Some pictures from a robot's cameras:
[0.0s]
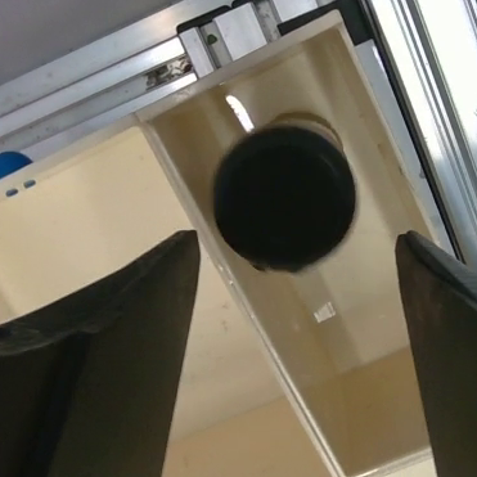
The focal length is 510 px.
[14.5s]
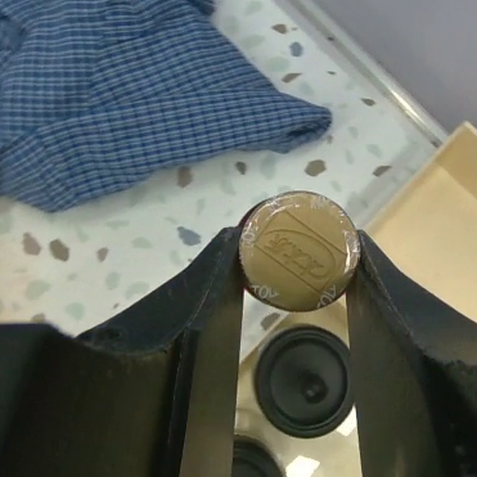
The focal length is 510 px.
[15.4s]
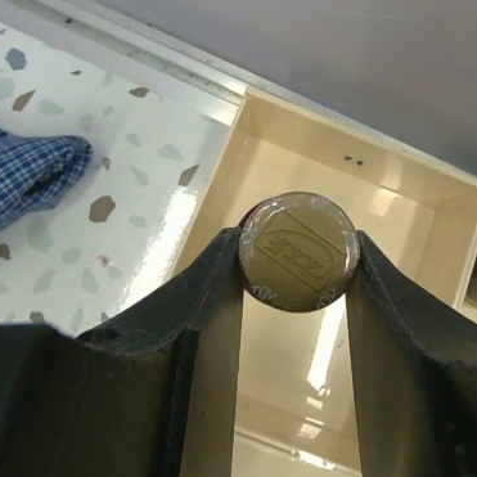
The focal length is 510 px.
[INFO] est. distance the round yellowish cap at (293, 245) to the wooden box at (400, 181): 21.3 cm
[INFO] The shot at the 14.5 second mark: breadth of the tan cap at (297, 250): 2.9 cm
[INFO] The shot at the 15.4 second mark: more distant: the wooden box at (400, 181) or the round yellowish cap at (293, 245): the wooden box
